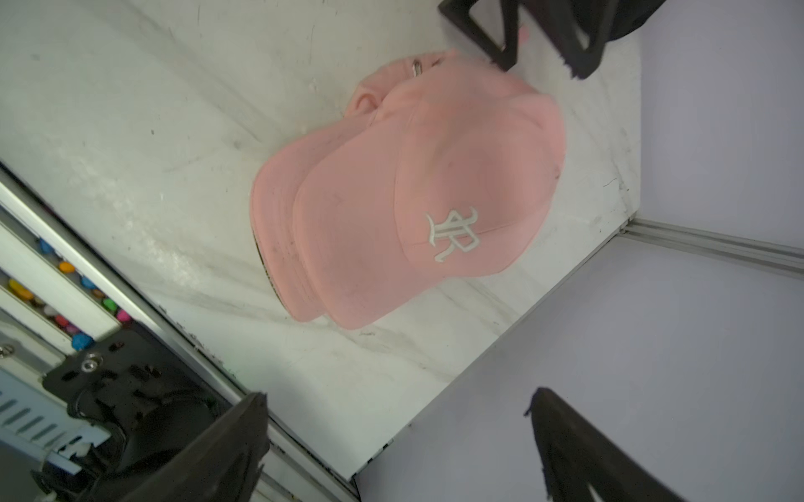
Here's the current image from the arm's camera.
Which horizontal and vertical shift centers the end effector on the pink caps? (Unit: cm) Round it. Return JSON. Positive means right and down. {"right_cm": 1, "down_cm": -3}
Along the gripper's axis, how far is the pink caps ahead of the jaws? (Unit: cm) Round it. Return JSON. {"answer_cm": 15}
